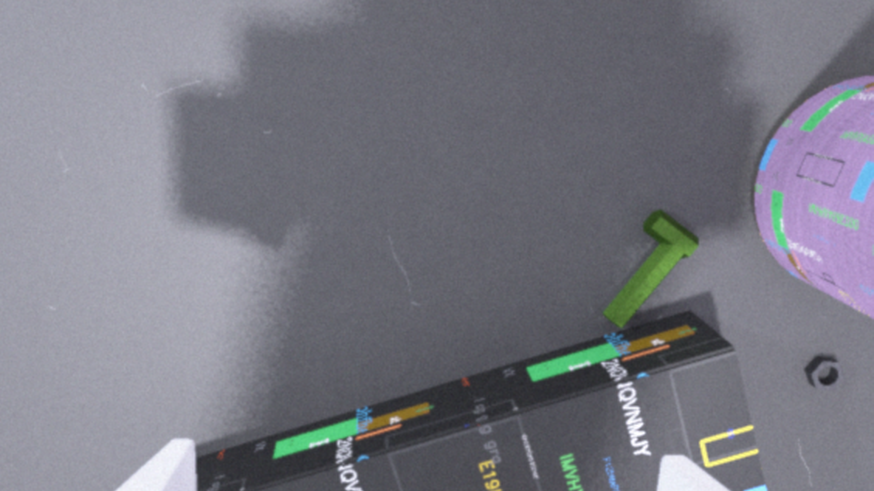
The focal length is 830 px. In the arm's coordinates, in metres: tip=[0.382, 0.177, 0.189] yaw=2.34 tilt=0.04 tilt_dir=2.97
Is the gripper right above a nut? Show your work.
Nut: pixel (832, 375)
Going straight down, the gripper lands at: (401, 303)
Offset right in the image ~ 0.142 m
Offset up in the image ~ -0.020 m
Image right, in the arm's axes = (cos(yaw), sin(yaw)) = (cos(2.34), sin(2.34)) = (-0.696, 0.718)
Image up, in the arm's axes = (-sin(yaw), cos(yaw)) = (-0.718, -0.696)
Move = offset right * image right + offset up * image up = 0.142 * (-0.696, 0.718) + (-0.020) * (-0.718, -0.696) = (-0.084, 0.116) m
New position = tip + move = (0.382, 0.177) + (-0.084, 0.116) = (0.298, 0.293) m
Length of the move = sqrt((-0.084)**2 + 0.116**2) = 0.143 m
Lined up (within 0.02 m)? 0.143 >= 0.02, so no
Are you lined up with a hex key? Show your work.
Hex key: pixel (654, 265)
Going straight down, the gripper lands at: (401, 303)
Offset right in the image ~ 0.078 m
Offset up in the image ~ 0.017 m
Image right, in the arm's axes = (cos(yaw), sin(yaw)) = (cos(2.34), sin(2.34)) = (-0.696, 0.718)
Image up, in the arm's axes = (-sin(yaw), cos(yaw)) = (-0.718, -0.696)
Move = offset right * image right + offset up * image up = 0.078 * (-0.696, 0.718) + 0.017 * (-0.718, -0.696) = (-0.066, 0.044) m
New position = tip + move = (0.382, 0.177) + (-0.066, 0.044) = (0.316, 0.221) m
Length of the move = sqrt((-0.066)**2 + 0.044**2) = 0.079 m
Lined up (within 0.02 m)? 0.079 >= 0.02, so no
